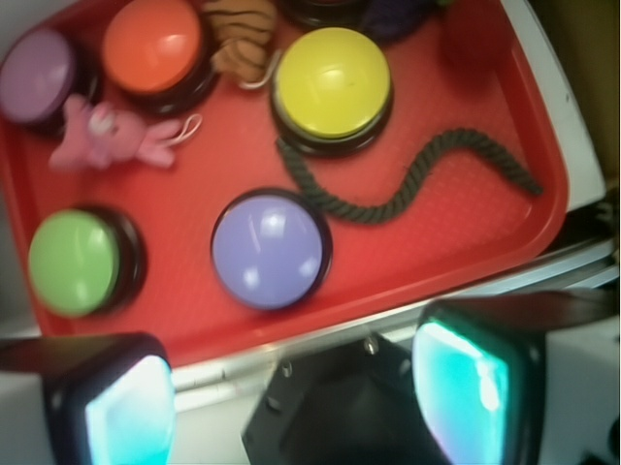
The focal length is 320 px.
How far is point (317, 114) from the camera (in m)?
0.206
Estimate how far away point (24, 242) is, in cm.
24.3
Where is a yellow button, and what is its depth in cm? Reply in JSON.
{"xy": [334, 82], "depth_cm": 20.4}
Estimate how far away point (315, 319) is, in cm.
22.5
